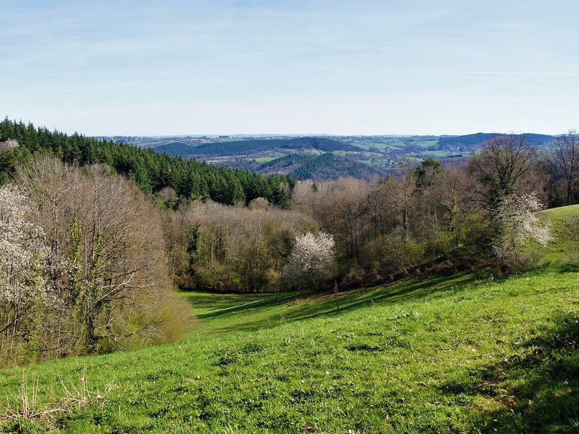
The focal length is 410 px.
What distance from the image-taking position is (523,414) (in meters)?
6.29

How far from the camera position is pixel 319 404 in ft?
25.1

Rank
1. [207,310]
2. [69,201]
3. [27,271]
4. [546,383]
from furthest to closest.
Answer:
[207,310], [69,201], [27,271], [546,383]

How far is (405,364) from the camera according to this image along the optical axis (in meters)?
9.12

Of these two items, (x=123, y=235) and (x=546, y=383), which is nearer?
(x=546, y=383)

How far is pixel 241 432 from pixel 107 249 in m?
27.4

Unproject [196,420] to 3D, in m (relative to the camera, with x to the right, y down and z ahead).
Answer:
(-1.75, 3.79, 7.55)

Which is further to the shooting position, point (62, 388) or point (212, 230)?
point (212, 230)

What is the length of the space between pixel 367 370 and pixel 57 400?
7057 mm

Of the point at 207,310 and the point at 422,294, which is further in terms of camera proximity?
the point at 207,310

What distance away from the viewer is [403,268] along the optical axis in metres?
49.7

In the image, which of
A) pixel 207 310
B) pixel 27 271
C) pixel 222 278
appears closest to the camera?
pixel 27 271

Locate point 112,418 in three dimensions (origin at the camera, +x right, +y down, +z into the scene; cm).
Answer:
(-353, 403, 801)

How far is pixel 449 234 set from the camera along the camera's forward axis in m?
53.0

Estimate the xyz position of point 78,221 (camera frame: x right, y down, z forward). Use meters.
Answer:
(-15.58, 0.34, 29.81)

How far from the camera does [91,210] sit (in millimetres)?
30791

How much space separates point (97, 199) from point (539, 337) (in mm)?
29257

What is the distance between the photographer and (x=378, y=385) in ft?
26.6

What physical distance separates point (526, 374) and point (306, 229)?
68.5 metres

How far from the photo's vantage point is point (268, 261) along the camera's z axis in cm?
7453

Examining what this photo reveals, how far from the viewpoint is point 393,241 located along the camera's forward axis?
54.2 m

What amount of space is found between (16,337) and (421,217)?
51.6m

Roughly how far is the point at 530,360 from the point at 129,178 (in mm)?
75053
